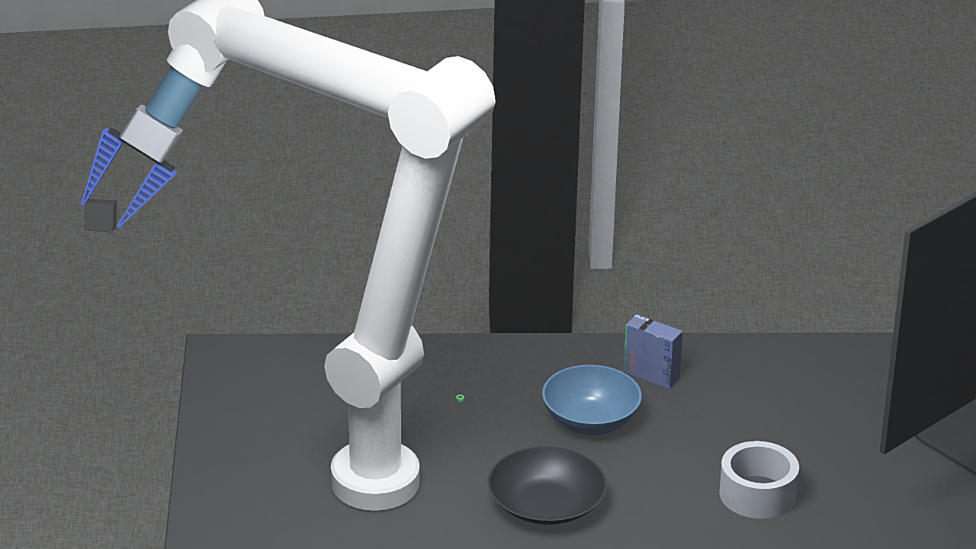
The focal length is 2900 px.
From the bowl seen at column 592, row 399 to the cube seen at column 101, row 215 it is 2.3 feet.
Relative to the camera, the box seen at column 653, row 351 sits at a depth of 12.7 feet.
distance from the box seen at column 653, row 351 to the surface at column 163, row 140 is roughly 2.3 feet
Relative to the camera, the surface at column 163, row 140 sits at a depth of 12.2 feet.
